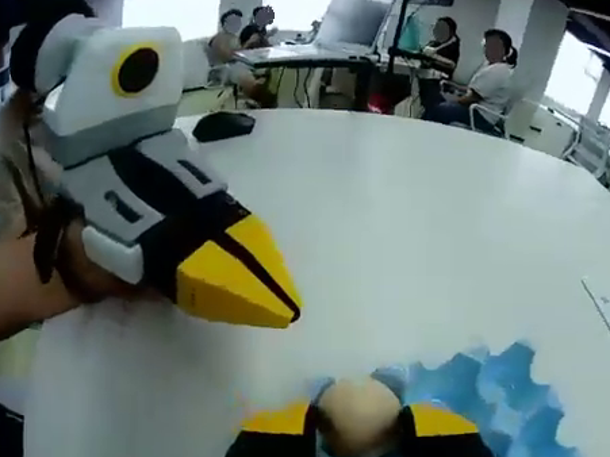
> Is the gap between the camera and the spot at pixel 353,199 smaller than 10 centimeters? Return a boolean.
false
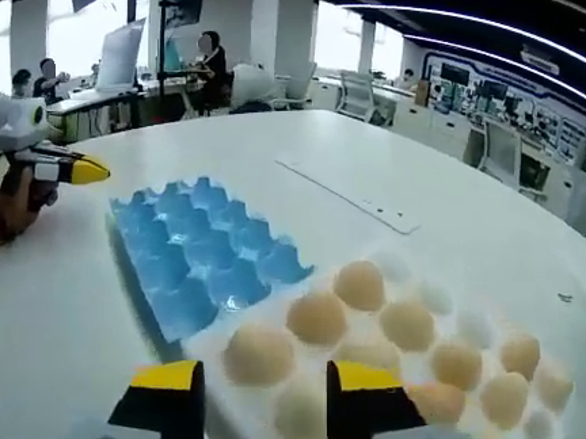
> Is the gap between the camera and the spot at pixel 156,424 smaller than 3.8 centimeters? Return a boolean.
false
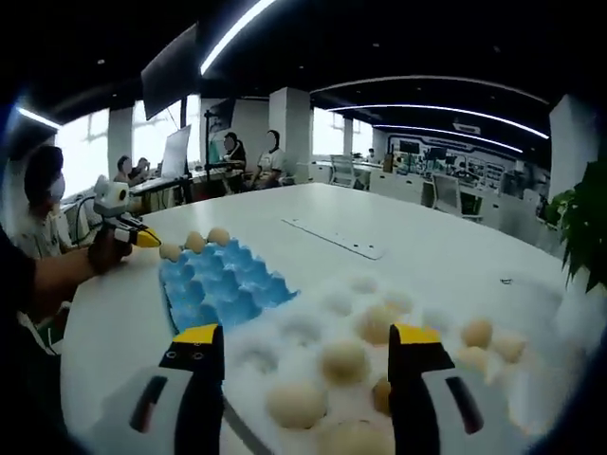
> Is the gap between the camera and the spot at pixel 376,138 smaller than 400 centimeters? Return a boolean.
false
